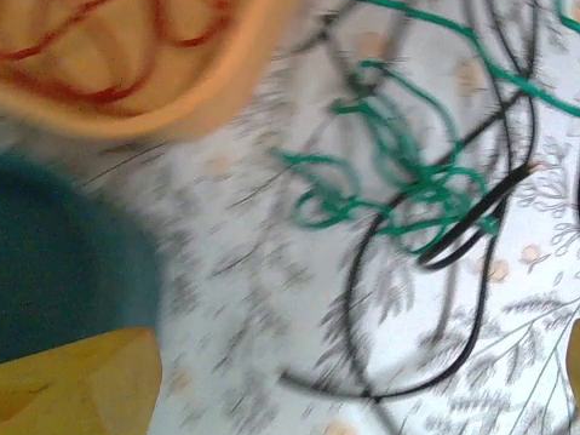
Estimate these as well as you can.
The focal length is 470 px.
The side of the image the teal bin near (59,268) must move toward to reach the orange tub near (194,95) is the right.
the on-screen vertical direction for getting the orange tub near (194,95) to the teal bin near (59,268) is down
